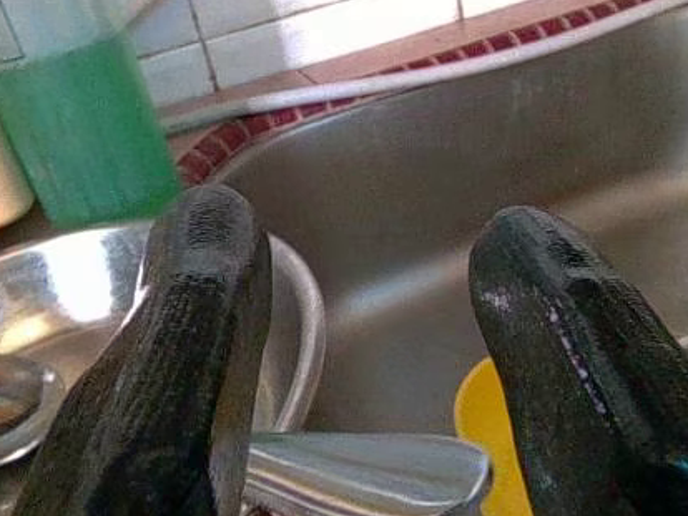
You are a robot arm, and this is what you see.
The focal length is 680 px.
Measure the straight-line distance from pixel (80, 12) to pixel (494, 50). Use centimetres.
26.7 cm

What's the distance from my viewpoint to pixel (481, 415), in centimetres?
30.5 cm

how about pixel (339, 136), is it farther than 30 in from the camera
no

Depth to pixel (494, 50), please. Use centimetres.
42.0 cm

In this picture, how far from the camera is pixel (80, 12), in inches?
9.6 in

